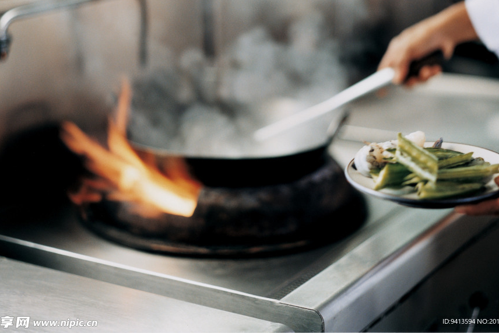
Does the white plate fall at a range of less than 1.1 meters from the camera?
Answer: No
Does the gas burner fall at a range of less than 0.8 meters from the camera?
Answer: No
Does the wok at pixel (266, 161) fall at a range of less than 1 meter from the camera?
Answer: No
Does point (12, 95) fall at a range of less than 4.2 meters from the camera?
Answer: Yes
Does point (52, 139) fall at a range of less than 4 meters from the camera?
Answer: Yes
